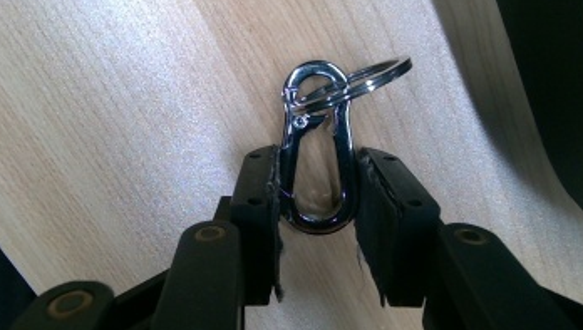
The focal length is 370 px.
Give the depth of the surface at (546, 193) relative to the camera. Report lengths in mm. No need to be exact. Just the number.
112
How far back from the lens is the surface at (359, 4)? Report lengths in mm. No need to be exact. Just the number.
99
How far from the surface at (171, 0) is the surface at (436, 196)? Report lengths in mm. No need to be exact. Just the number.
95
